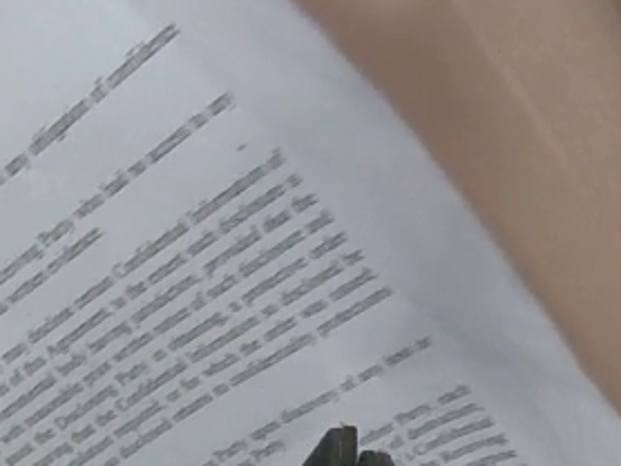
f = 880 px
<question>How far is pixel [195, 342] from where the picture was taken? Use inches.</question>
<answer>6.9</answer>
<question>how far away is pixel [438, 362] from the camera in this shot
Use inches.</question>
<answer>6.7</answer>
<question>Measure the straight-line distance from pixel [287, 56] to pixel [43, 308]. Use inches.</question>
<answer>2.7</answer>
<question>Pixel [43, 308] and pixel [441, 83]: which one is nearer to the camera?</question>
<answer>pixel [441, 83]</answer>
